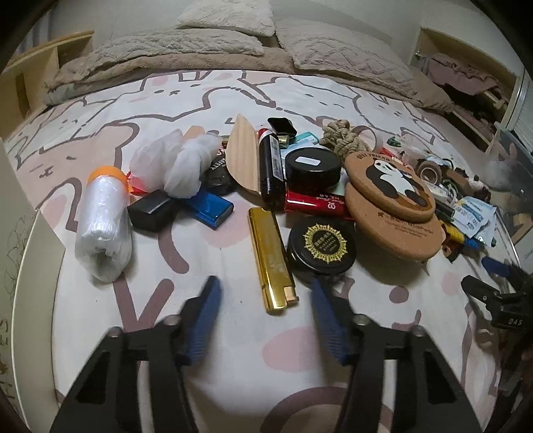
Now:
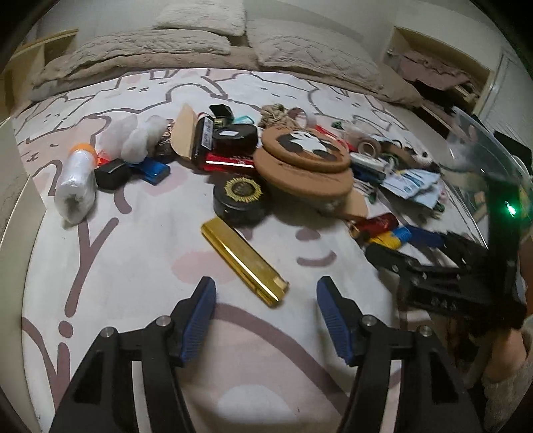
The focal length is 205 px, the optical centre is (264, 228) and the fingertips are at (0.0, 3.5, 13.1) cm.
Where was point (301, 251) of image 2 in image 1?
[396, 316]
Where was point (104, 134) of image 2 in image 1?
[136, 154]
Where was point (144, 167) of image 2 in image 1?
[196, 203]
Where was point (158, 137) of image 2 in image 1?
[211, 160]
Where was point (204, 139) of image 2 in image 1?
[274, 167]
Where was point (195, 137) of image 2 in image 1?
[262, 163]
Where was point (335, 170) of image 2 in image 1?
[428, 218]
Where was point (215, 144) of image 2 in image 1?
[289, 174]
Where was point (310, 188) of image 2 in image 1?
[415, 248]
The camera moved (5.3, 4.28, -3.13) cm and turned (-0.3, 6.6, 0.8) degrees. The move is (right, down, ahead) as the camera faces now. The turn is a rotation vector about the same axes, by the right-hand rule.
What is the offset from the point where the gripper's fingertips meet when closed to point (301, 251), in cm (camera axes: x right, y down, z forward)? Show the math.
In image 1: (396, 316)
Lens distortion: too large to triangulate
Estimated depth ≈ 15.9 cm
Right of the camera = (x - centre x) * depth / focal length = (301 - 264) * 15.9 / 205 = 2.9 cm
Down from the camera = (y - centre y) * depth / focal length = (251 - 228) * 15.9 / 205 = 1.8 cm
From the fingertips = (right, down, depth) - fingertips = (2.9, 1.8, 15.9) - (0.0, 3.5, 13.1) = (2.9, -1.7, 2.8) cm
Would closing now pinch that exact spot? no
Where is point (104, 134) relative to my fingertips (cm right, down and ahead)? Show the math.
In image 1: (136, 154)
Lens distortion: too large to triangulate
Estimated depth ≈ 14.0 cm
Right of the camera ≈ -15.9 cm
Down from the camera ≈ -9.4 cm
From the fingertips = (right, down, depth) - fingertips = (-15.9, -9.4, 14.0) - (0.0, 3.5, 13.1) = (-15.9, -12.9, 0.9) cm
Would closing now pinch that exact spot? no
